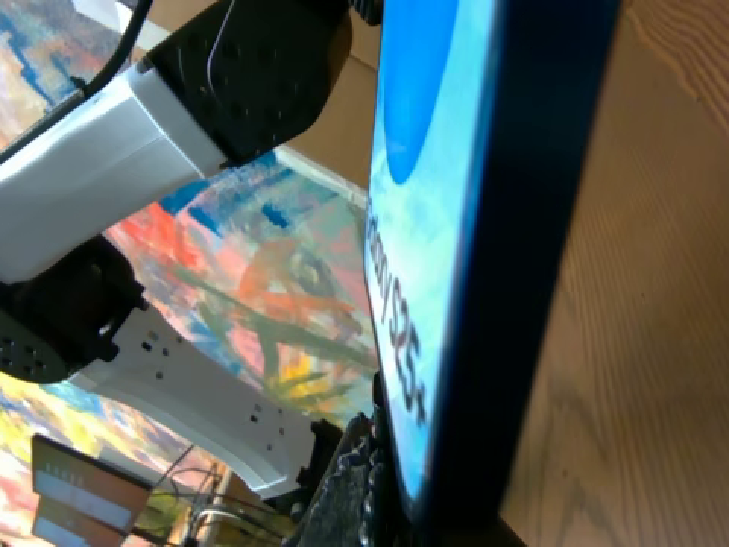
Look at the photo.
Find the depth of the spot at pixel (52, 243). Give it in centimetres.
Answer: 27.6 centimetres
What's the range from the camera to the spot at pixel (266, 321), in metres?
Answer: 1.221 metres
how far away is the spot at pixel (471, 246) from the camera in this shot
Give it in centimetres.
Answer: 4.0 centimetres
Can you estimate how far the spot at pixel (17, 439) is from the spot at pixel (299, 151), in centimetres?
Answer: 157.3 centimetres
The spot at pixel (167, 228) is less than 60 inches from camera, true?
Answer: Yes
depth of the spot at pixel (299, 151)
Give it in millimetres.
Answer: 895 millimetres
